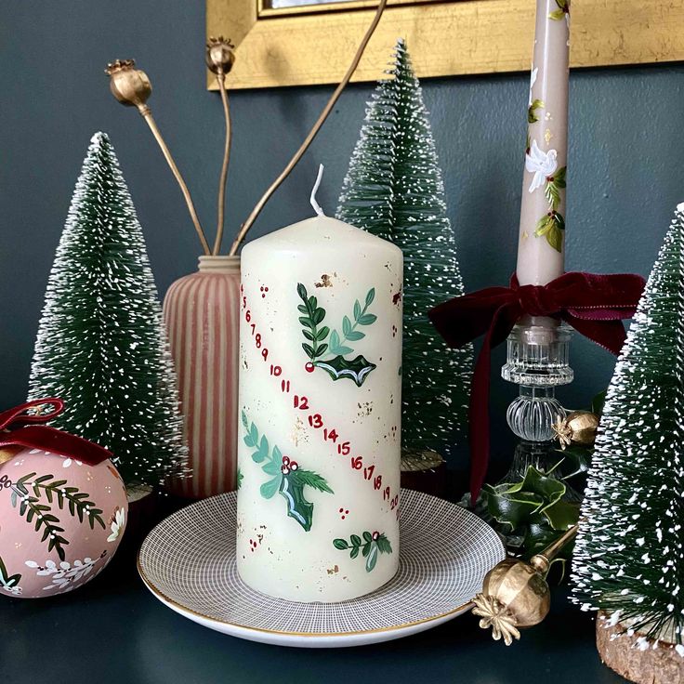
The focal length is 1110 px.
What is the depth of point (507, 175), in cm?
64.3
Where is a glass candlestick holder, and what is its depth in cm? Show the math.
Position in the image: (536, 386)
Opposite edges: (521, 473), (542, 319)
Span in the image = sqrt((542 - 521)^2 + (473 - 319)^2) = 155 px
Real span ≈ 7.4 cm
Depth = focal length * real span / span in the image = 1110 * 7.4 / 155 = 53.0 cm
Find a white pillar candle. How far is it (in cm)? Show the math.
Position in the image: (318, 411)
Opposite edges: (315, 600), (323, 216)
Span in the image = sqrt((323 - 315)^2 + (600 - 216)^2) = 384 px
Real span ≈ 15.7 cm
Depth = focal length * real span / span in the image = 1110 * 15.7 / 384 = 45.4 cm
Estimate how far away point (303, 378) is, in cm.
44.4
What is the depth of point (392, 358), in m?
0.460
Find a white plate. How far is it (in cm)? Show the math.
Position in the image: (361, 621)
Opposite edges: (143, 579), (503, 557)
Span in the image = sqrt((503 - 143)^2 + (579 - 557)^2) = 361 px
Real span ≈ 15.1 cm
Depth = focal length * real span / span in the image = 1110 * 15.1 / 361 = 46.4 cm
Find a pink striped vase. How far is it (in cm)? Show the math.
Position in the image: (206, 372)
Opposite edges: (204, 256), (208, 494)
Span in the image = sqrt((208 - 204)^2 + (494 - 256)^2) = 238 px
Real span ≈ 12.6 cm
Depth = focal length * real span / span in the image = 1110 * 12.6 / 238 = 58.8 cm
